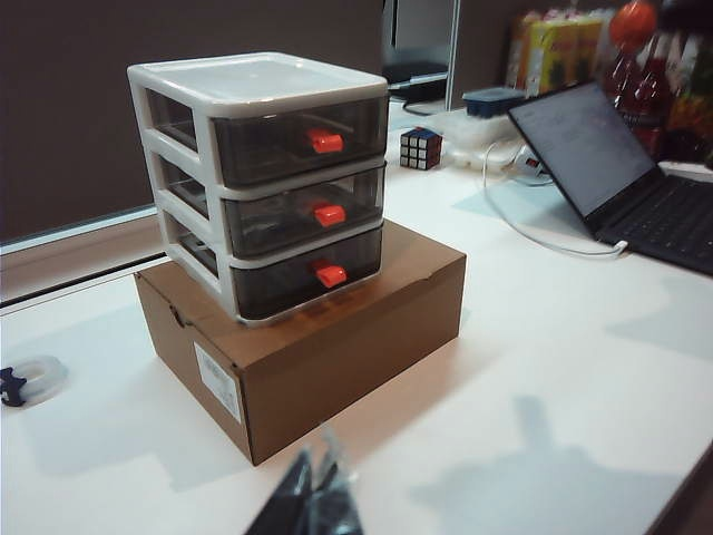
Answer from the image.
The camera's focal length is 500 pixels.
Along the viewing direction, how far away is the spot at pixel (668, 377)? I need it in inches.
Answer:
Roughly 17.7 in.
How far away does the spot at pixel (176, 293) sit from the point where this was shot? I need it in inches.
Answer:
Roughly 15.6 in.
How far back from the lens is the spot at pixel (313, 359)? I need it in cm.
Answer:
Roughly 36.7 cm.
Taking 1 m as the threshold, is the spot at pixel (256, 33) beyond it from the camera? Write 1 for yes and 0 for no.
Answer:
0
